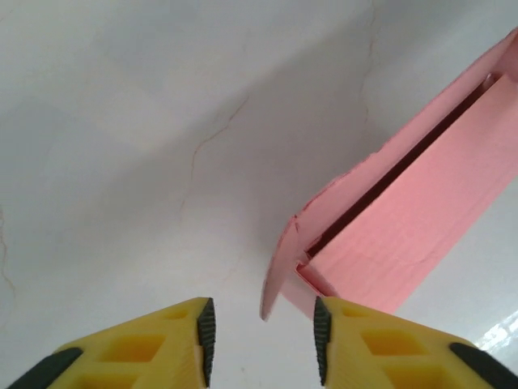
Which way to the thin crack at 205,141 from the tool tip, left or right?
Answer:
Pretty sure it's left.
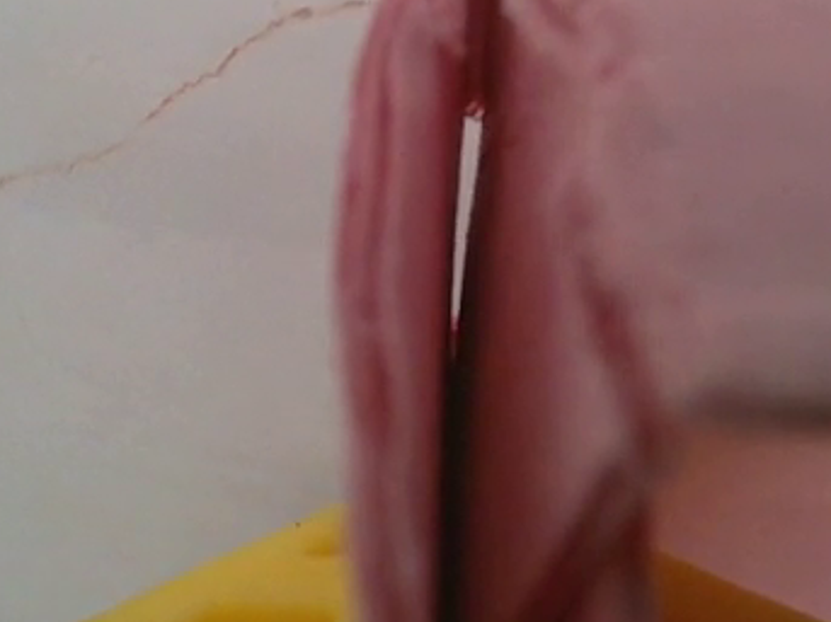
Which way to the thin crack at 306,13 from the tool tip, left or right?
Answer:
Pretty sure it's left.
